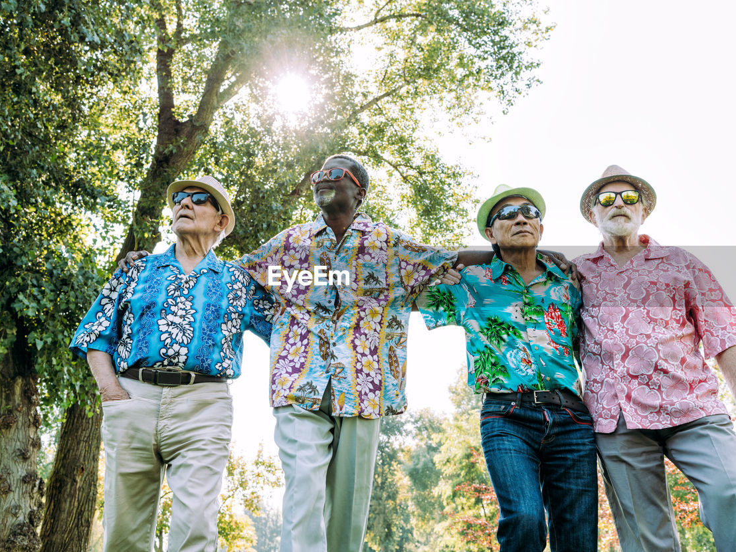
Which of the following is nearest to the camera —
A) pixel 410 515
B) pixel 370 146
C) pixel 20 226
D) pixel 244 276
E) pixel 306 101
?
pixel 244 276

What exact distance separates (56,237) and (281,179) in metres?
3.71

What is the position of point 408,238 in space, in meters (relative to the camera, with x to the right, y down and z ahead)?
(0.26, -0.24, 3.76)

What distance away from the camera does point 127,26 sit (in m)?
8.83

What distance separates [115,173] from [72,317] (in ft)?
10.7

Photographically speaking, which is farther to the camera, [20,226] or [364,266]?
[20,226]

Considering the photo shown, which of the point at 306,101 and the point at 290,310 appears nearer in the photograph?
the point at 290,310

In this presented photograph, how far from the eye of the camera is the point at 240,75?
1080 cm

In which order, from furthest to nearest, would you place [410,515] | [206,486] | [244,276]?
[410,515] → [244,276] → [206,486]

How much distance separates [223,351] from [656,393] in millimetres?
2423

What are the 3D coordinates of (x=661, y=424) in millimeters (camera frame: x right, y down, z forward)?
(1549, 784, 3069)

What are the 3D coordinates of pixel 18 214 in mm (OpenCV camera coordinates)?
(-4564, -799, 7722)

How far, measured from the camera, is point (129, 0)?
8.28m

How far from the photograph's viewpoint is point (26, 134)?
8.17 m

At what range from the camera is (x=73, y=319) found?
7.68 metres

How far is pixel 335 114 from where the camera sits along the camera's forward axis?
34.9ft

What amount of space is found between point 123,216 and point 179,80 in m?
3.18

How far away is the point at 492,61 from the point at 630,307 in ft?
35.3

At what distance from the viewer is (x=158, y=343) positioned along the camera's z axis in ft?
11.0

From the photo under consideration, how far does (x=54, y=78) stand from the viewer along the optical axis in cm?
833

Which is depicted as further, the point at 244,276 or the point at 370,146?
the point at 370,146

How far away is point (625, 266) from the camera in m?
3.60

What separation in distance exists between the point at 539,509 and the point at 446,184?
11.6 meters
